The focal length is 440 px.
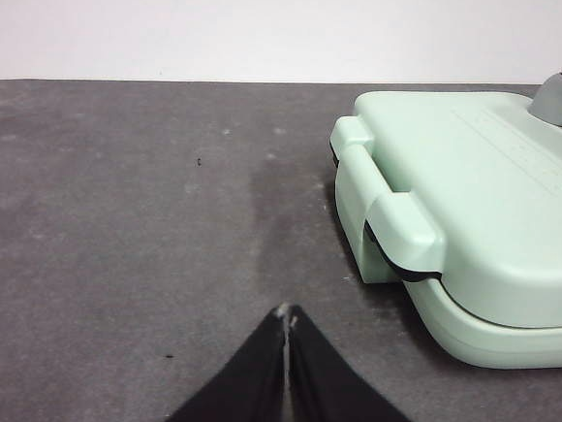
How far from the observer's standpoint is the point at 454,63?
0.718m

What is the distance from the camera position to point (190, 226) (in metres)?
0.354

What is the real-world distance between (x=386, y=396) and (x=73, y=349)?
0.575 ft

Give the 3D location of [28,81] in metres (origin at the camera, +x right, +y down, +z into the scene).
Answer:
(-0.365, -0.187, 0.646)

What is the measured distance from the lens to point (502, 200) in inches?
9.26

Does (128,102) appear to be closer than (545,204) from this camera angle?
No

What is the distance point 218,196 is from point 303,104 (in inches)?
10.50

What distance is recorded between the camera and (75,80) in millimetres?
658

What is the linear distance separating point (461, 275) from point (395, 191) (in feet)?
0.273

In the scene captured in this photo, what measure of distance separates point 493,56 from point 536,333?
64.1cm

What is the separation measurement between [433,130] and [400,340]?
150mm

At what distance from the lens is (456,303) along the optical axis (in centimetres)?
21.3

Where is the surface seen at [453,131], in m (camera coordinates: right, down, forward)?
(0.124, -0.057, 0.315)

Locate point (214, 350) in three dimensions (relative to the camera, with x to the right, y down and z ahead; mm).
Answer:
(-38, 80, 253)

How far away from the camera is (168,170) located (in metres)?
0.433

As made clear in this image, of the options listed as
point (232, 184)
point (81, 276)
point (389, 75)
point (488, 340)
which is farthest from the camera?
point (389, 75)

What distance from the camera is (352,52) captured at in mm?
691

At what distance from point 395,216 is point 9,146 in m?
0.414

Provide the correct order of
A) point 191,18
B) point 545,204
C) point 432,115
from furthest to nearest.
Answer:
point 191,18
point 432,115
point 545,204

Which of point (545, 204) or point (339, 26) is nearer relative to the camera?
point (545, 204)

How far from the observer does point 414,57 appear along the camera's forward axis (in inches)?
27.78

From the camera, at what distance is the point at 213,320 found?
272 millimetres

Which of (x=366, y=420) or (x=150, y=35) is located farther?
(x=150, y=35)
